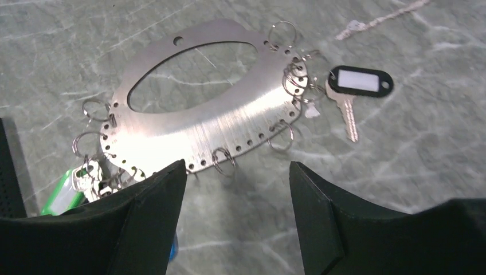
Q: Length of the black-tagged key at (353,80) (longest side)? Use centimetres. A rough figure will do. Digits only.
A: 5
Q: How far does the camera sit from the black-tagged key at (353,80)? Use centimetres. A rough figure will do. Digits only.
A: 19
